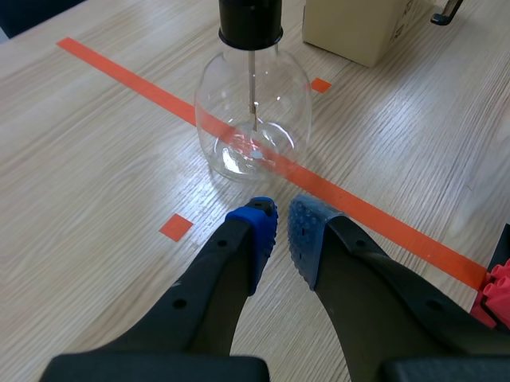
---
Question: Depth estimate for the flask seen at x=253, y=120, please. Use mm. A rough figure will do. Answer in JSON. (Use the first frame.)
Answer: {"estimate_mm": 220}

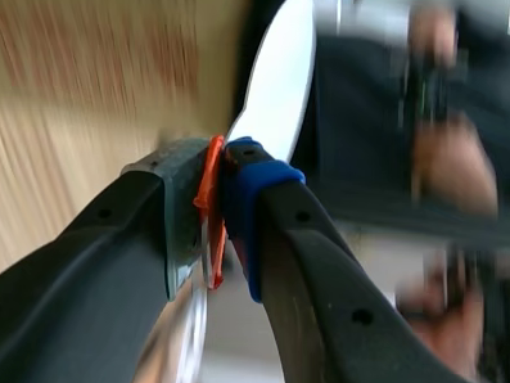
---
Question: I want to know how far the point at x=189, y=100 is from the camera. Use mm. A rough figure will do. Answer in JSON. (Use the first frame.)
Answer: {"estimate_mm": 336}

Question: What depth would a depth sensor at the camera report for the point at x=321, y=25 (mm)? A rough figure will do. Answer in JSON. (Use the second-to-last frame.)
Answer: {"estimate_mm": 353}

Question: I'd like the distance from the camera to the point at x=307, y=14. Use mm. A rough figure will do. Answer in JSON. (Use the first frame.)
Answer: {"estimate_mm": 354}

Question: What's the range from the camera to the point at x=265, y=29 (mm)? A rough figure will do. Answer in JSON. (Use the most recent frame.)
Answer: {"estimate_mm": 136}

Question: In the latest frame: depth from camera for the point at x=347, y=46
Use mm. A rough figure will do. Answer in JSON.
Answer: {"estimate_mm": 966}

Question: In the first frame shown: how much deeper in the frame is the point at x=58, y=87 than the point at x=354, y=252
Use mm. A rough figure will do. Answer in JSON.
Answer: {"estimate_mm": 270}

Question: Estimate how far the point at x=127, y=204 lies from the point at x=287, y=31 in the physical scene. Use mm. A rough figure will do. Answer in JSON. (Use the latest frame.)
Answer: {"estimate_mm": 84}

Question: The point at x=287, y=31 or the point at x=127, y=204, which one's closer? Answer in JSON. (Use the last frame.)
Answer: {"estimate": "point at x=127, y=204"}

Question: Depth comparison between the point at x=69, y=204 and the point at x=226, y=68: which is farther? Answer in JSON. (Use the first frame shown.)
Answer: {"estimate": "point at x=69, y=204"}

